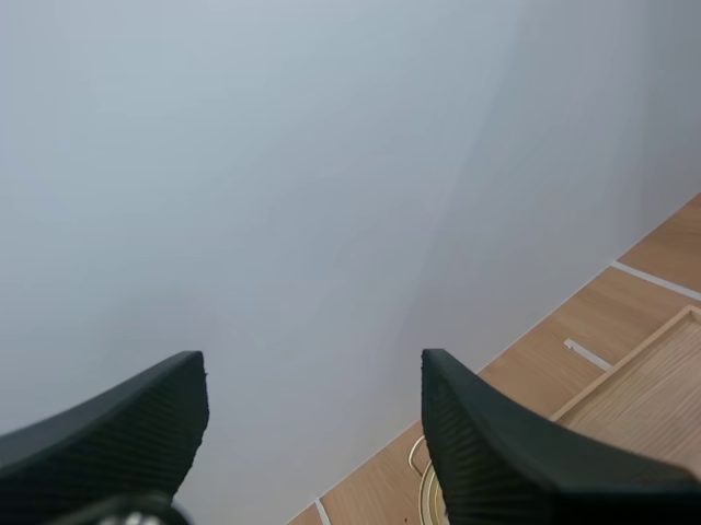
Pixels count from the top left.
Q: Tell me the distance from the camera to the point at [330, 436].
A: 626 mm.
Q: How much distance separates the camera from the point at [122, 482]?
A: 77 mm.
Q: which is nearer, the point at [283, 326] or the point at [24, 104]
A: The point at [24, 104].
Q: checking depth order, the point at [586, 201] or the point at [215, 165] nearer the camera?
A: The point at [215, 165].
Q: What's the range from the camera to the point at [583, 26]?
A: 543 mm.
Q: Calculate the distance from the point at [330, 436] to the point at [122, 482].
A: 592 mm.
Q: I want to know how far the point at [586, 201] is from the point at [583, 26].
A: 244 mm.
